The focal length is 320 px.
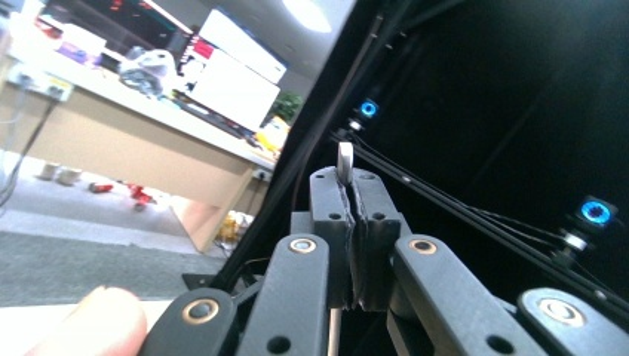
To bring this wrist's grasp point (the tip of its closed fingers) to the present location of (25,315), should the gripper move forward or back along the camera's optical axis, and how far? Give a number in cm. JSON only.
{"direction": "forward", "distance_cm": 25.6}

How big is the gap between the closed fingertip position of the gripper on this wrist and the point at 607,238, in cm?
119.6

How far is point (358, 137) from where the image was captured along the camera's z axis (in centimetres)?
151.4

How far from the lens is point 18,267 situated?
1.21m

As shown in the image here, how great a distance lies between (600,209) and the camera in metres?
0.96

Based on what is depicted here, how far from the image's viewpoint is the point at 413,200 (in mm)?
1249

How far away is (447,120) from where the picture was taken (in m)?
1.31

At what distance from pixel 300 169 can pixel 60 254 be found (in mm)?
1114

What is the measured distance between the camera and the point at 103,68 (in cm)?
143.4

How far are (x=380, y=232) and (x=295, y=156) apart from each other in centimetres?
156.3

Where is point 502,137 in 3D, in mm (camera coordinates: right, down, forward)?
(683, -150, 1165)

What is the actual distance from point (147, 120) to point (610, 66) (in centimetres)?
177.4

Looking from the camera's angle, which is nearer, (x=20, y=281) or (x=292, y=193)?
(x=20, y=281)

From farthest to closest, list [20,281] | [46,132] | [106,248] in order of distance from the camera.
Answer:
1. [106,248]
2. [46,132]
3. [20,281]

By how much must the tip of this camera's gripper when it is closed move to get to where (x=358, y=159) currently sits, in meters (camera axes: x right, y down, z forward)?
(0.179, -0.089, 1.281)

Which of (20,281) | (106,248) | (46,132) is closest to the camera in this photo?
(20,281)

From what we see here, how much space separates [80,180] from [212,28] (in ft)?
11.11

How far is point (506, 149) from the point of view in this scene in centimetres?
114.9

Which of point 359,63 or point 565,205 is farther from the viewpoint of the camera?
point 359,63

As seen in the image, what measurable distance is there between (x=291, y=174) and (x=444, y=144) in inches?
28.01

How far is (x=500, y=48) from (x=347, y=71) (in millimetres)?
635

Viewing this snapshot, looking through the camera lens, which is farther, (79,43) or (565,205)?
(79,43)

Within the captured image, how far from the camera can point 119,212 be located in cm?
194.8

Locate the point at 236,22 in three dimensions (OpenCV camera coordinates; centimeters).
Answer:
(-119.2, -237.8, 490.6)

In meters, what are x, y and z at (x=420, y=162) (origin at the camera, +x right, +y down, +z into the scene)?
(0.442, -0.066, 1.342)

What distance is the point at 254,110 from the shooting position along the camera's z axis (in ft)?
7.03

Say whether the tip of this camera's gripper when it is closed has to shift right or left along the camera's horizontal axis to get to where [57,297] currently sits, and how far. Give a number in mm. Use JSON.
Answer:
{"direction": "left", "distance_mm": 961}
